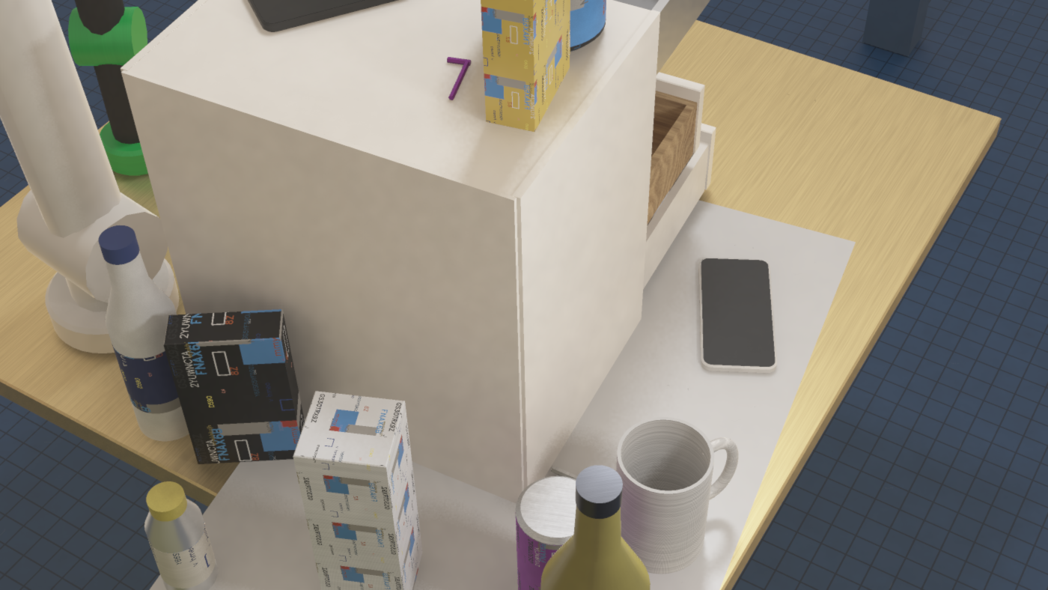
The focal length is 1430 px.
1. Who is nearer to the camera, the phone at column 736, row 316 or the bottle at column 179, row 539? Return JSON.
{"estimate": "bottle"}
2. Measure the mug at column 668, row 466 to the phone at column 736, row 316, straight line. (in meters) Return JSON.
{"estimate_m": 0.24}
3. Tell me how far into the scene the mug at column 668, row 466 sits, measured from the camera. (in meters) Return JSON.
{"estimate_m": 1.23}
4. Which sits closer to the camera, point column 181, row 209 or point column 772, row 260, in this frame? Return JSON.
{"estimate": "point column 181, row 209"}
